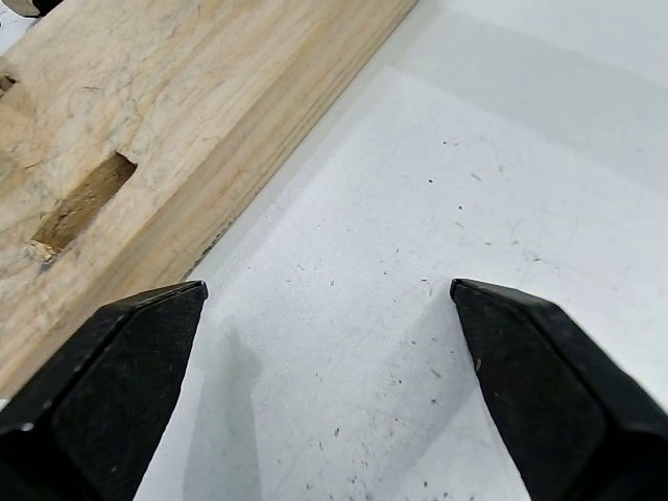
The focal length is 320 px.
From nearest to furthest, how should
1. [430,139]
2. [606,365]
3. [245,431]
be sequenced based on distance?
[606,365], [245,431], [430,139]

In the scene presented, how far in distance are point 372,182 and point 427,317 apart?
0.170 feet

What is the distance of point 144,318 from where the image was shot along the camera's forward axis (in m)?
0.070

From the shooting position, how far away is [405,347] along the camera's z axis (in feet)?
0.307

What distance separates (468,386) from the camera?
0.086 meters

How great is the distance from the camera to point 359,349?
3.78 inches

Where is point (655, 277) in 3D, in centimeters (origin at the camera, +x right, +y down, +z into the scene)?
(8.9, 0.2, 8.6)

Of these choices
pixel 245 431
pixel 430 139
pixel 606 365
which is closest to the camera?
pixel 606 365

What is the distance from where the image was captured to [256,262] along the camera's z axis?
0.113 meters

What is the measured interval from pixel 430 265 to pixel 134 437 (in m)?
0.087

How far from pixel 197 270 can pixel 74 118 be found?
0.065m

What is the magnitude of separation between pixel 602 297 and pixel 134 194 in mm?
136

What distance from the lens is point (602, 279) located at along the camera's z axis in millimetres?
89

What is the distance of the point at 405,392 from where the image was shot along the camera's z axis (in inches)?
3.51

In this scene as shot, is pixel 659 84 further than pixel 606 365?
Yes

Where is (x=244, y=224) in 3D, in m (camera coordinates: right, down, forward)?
(-0.032, -0.017, 0.119)

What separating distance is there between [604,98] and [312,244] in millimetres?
112

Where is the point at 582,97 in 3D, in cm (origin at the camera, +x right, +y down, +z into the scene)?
(8.7, -5.9, 10.9)

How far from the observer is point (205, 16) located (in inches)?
4.57

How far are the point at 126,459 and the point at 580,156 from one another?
0.147m

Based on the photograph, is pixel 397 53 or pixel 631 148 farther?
pixel 397 53

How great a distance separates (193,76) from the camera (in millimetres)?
106
